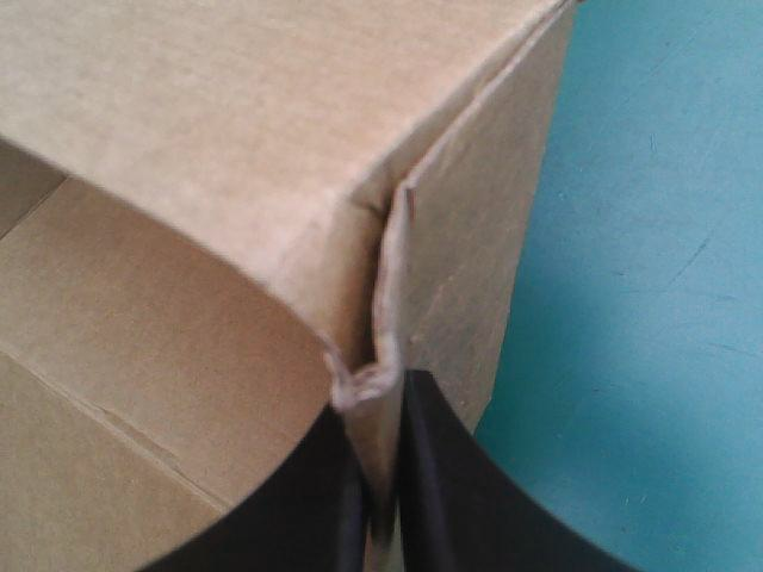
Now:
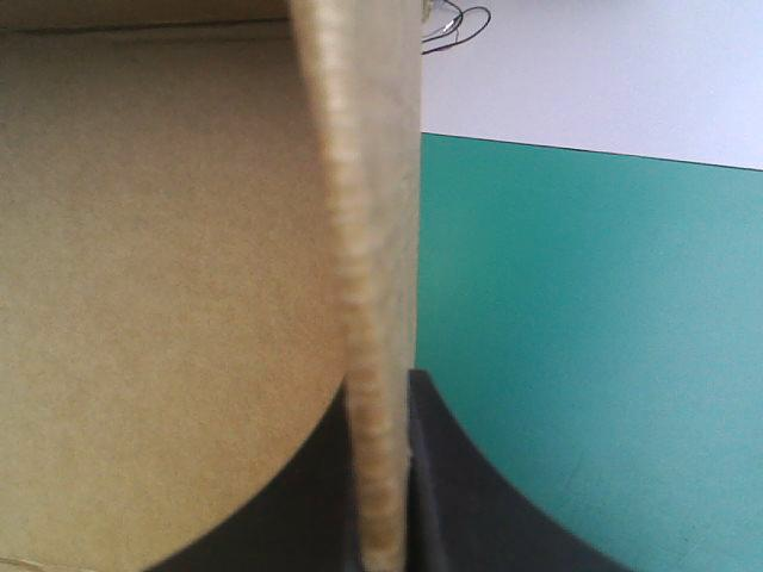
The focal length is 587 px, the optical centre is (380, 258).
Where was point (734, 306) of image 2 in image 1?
out of view
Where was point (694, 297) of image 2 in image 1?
out of view
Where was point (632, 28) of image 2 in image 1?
out of view
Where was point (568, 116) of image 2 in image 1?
out of view
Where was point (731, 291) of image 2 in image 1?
out of view
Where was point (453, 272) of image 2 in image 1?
out of view
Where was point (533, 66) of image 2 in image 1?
out of view
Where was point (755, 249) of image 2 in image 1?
out of view
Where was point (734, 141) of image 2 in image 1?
out of view
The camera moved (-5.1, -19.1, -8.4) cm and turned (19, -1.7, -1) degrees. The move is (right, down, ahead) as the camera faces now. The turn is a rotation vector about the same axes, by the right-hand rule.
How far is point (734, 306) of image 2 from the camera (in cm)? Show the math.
Same point in image 1: out of view, so can't triangulate
Depth by eye ≈ 45.3 cm
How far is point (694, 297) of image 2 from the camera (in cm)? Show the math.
Same point in image 1: out of view, so can't triangulate
Depth by eye ≈ 46.9 cm
